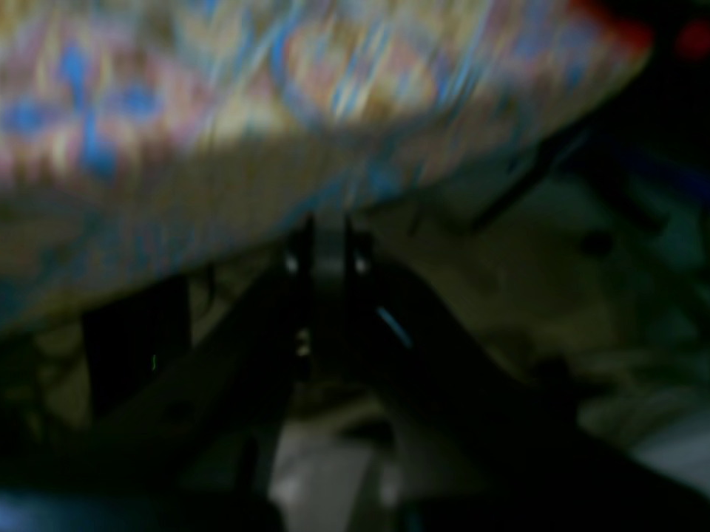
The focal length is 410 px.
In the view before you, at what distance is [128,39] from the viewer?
177 millimetres

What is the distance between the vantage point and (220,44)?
7.42 inches

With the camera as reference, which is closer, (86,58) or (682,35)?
(86,58)

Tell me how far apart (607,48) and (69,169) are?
0.298 meters

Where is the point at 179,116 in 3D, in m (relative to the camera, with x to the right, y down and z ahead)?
(-0.076, -0.065, 0.172)

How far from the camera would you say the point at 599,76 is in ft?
0.810

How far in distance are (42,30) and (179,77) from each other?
0.061 meters

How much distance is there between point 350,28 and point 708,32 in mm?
200

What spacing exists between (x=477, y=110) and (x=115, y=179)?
7.18 inches

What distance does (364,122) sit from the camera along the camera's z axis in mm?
195

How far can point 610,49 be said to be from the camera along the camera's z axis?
9.91 inches

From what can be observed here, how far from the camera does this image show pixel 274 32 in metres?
0.199

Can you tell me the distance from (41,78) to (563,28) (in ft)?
0.915

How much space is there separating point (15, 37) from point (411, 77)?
17.9cm

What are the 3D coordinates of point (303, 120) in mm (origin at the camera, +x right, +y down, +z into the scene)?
(-24, -67, 186)

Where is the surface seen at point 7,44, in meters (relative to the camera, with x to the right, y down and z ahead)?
(-0.147, -0.094, 0.162)

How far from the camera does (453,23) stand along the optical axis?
23.0 centimetres

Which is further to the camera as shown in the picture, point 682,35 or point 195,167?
point 682,35

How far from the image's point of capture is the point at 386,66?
0.680 ft

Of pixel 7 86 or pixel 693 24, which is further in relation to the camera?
pixel 693 24

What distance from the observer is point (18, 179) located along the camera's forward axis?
14.8cm
